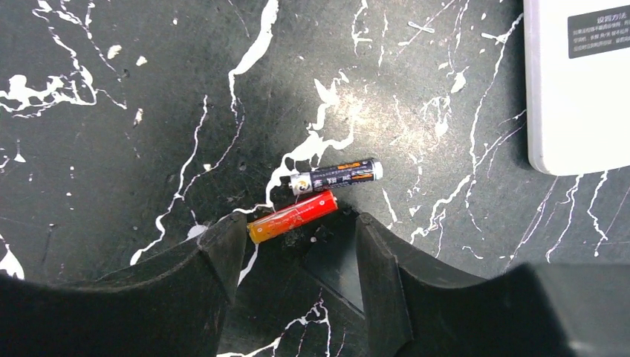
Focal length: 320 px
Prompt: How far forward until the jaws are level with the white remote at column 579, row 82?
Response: 36 millimeters

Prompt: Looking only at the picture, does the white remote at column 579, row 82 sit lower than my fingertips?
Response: no

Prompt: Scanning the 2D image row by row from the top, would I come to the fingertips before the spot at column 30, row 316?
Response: yes

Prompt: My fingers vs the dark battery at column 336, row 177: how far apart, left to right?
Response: 17 millimeters to the right

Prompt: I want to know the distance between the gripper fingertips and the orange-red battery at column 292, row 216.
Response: 4 millimeters

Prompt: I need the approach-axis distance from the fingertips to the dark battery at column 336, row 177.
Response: 13 millimeters

